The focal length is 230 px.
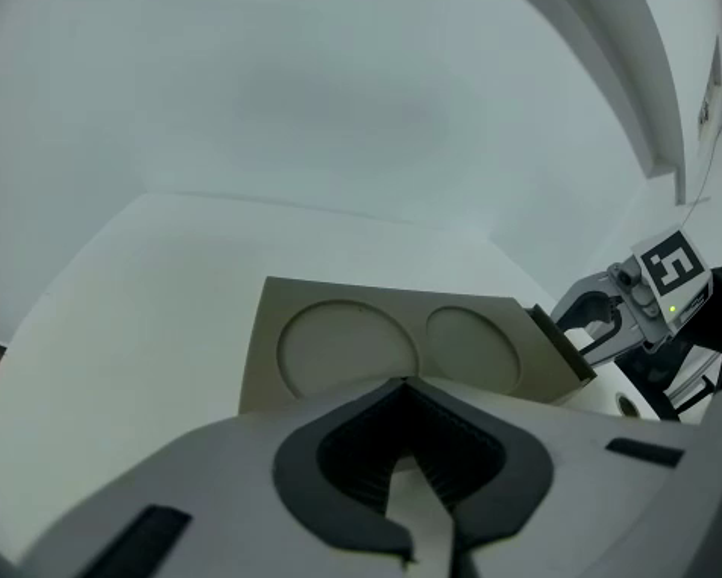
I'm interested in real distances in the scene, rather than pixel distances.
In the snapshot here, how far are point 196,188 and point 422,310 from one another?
0.44 meters

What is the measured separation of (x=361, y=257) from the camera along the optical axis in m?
0.34

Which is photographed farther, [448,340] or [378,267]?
[378,267]

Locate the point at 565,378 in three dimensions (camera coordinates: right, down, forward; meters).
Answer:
(0.164, 0.080, 0.139)

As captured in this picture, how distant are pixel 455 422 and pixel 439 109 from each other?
479 millimetres

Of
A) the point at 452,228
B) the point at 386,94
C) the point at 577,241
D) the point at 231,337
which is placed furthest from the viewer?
the point at 577,241

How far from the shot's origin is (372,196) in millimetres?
436

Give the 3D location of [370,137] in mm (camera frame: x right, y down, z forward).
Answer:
(10, -270, 359)

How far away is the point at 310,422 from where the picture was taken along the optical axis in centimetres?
7.2

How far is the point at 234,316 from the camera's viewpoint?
0.21 metres

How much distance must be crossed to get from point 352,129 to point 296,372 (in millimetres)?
388

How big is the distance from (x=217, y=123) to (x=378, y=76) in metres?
0.28

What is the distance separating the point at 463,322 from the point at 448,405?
0.11 meters

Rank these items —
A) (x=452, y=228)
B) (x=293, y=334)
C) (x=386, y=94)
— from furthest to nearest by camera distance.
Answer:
(x=452, y=228), (x=386, y=94), (x=293, y=334)

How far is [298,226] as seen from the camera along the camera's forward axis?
359mm

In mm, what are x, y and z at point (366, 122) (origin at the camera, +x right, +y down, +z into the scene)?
(0, -289, 340)

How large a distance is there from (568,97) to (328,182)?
2.136 feet

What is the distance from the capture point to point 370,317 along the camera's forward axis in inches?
6.11

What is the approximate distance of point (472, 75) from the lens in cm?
29.3

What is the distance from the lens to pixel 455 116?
34.7 cm

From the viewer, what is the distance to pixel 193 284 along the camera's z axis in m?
0.22

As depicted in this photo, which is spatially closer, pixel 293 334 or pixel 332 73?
pixel 293 334

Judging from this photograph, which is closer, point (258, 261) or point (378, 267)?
point (258, 261)
